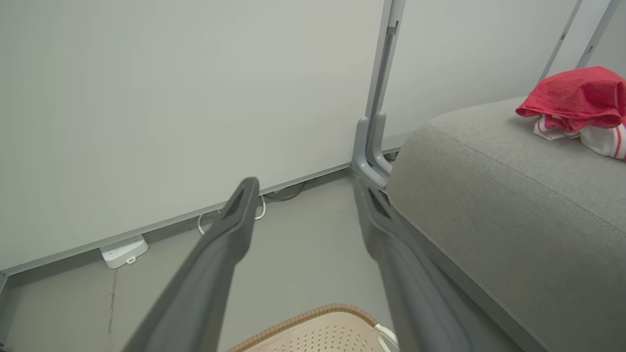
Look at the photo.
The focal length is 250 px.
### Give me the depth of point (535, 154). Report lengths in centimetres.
39.2 centimetres

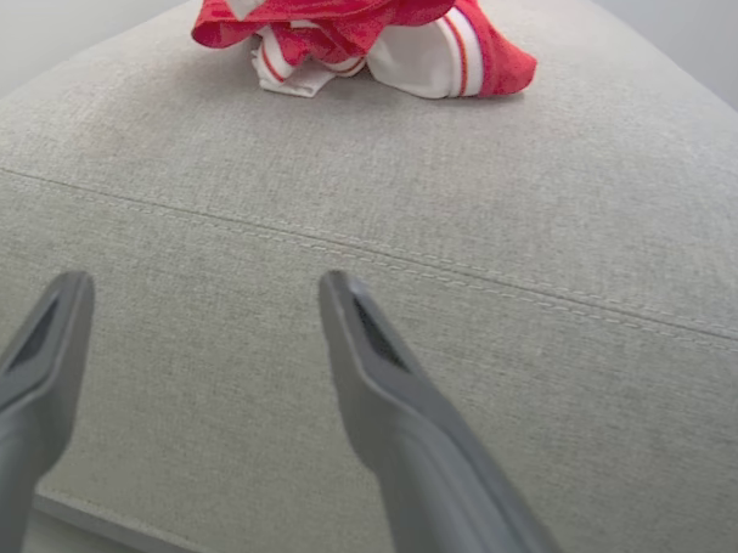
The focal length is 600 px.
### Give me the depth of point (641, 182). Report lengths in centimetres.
32.0 centimetres

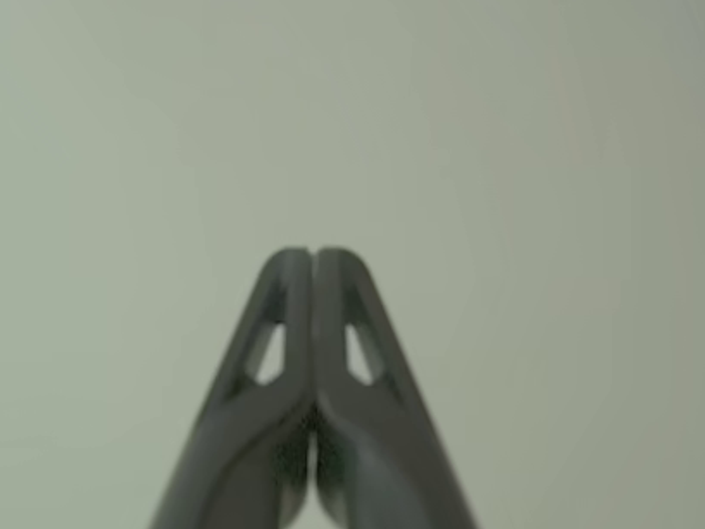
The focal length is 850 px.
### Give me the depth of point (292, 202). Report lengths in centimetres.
68.9 centimetres

